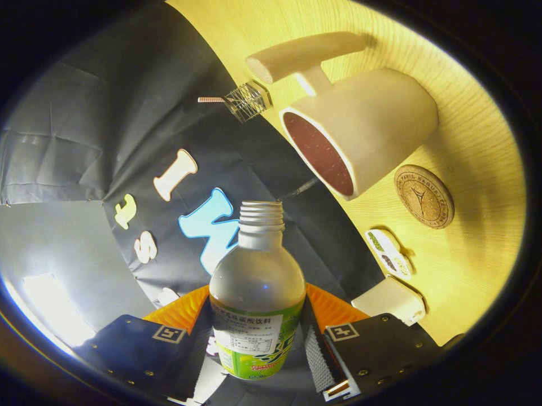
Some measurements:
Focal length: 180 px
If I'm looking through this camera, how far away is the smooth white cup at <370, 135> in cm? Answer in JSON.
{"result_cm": 7}

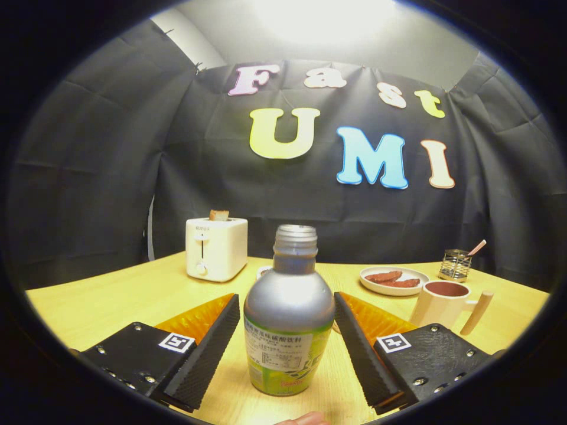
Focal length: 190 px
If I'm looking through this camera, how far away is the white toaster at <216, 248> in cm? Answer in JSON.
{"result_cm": 40}

